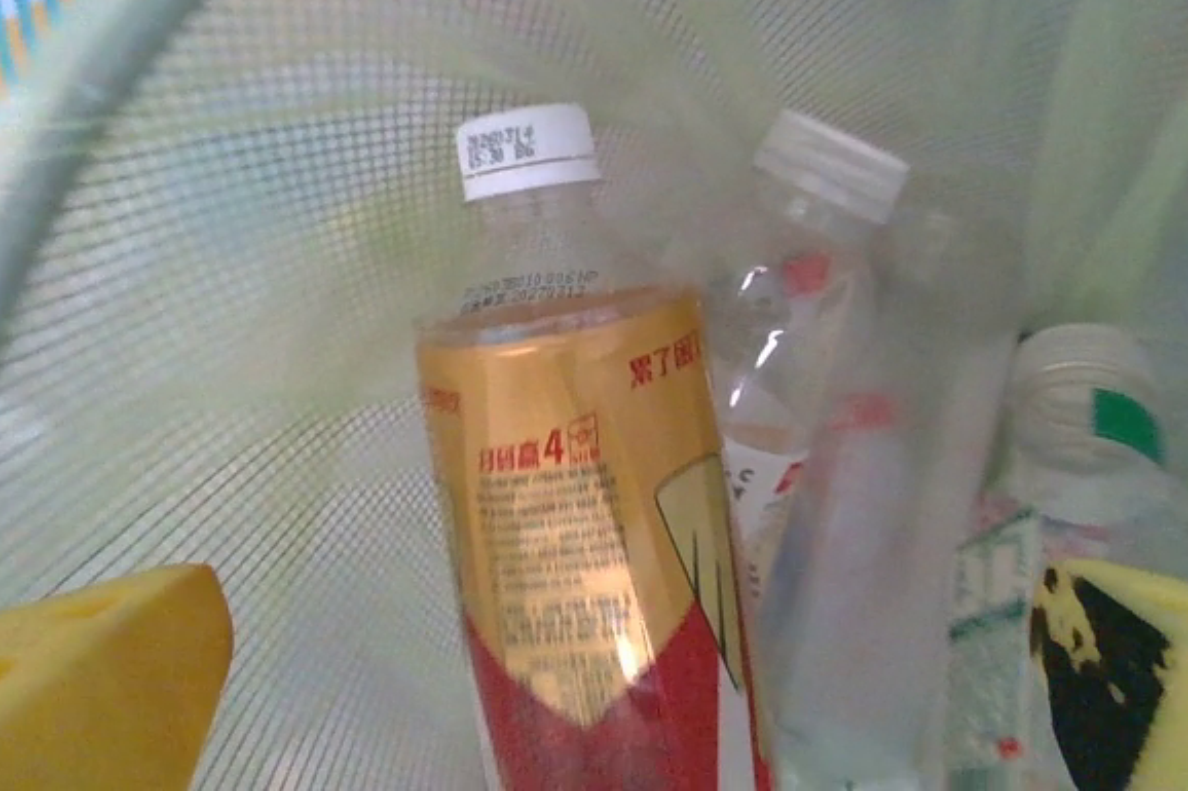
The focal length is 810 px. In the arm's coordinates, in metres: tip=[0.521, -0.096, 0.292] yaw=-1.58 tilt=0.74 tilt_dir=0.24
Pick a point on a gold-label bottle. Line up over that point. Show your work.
Gold-label bottle: pixel (570, 524)
Spot straight below the gripper: (703, 565)
Offset right in the picture ~ -0.023 m
Offset up in the picture ~ 0.009 m
Picture right, in the arm's axes = (cos(yaw), sin(yaw)) = (cos(-1.58), sin(-1.58)) = (-0.009, -1.000)
Picture up, in the arm's axes = (-sin(yaw), cos(yaw)) = (1.000, -0.009)
Move = offset right * picture right + offset up * picture up = -0.023 * (-0.009, -1.000) + 0.009 * (1.000, -0.009) = (0.009, 0.023) m
Goal = tip + move = (0.521, -0.096) + (0.009, 0.023) = (0.530, -0.073) m
Length of the move = sqrt(0.009**2 + 0.023**2) = 0.025 m
Lined up before moving (within 0.02 m)? 0.025 >= 0.02, so no
